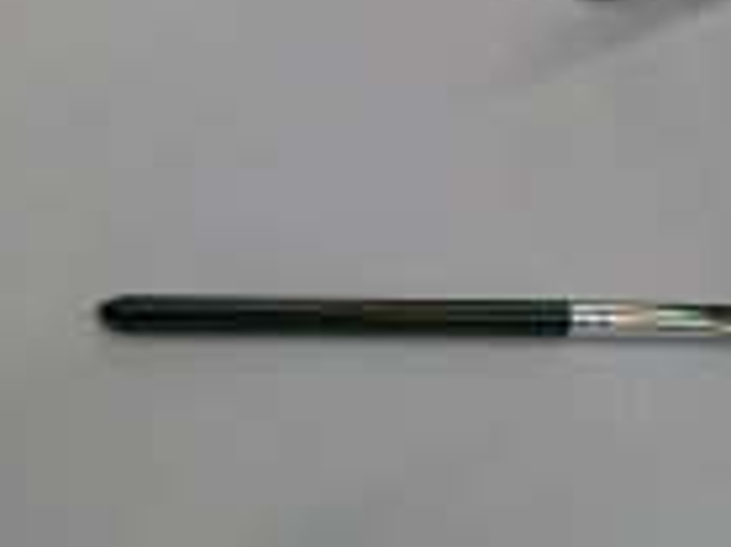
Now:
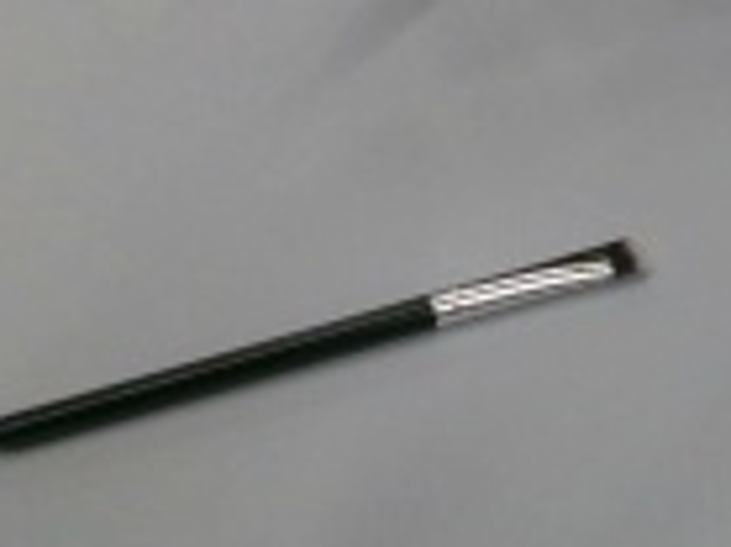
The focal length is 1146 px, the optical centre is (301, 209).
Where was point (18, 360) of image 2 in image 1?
[139, 256]
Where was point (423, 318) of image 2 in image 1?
[556, 323]
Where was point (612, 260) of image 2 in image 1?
out of view
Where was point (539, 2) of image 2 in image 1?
[709, 78]
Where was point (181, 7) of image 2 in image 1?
out of view
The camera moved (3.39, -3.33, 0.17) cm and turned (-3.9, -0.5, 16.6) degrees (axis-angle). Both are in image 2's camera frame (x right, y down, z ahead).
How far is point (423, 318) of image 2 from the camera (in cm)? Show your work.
In image 1: (556, 323)
Lens distortion: small
Corrected for the turn = (556, 323) rotated by (3.9, 0.5, -16.6) degrees = (577, 167)
Disparity in x = 577 - 423 = 154 px
Pixels from centre = 577 - 301 = 276 px
Depth = (focal length * move right - pixels from centre * move ahead) / disparity = (1146 * 3.39 - 276 * 0.17) / 154 = (3884.94 - 46.92) / 154 = 3838.02 / 154 = 24.9 cm
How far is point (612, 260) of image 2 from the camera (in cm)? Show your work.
In image 1: out of view, so can't triangulate
Estimated depth ~ 24.9 cm
